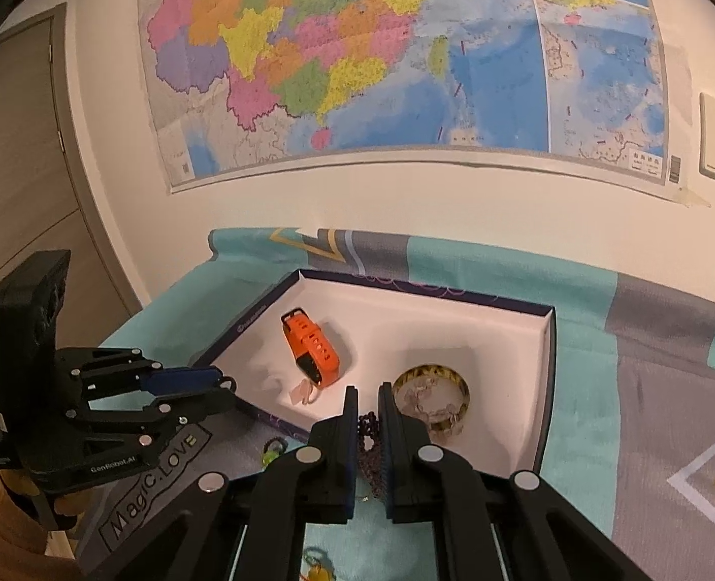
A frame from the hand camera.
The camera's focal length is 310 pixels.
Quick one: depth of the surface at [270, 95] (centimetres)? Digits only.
37.7

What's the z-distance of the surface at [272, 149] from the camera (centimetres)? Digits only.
43.2

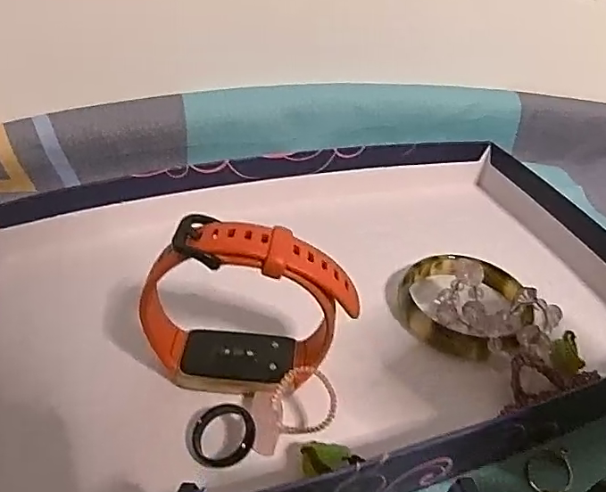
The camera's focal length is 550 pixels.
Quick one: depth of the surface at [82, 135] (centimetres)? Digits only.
31.4

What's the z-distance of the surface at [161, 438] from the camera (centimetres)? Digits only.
17.2

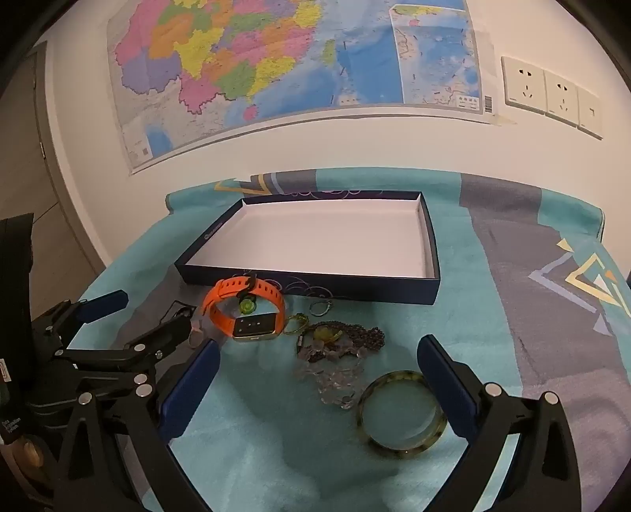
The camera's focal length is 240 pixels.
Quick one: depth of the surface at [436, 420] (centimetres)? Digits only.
12.4

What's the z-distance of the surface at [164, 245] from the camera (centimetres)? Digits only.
39.0

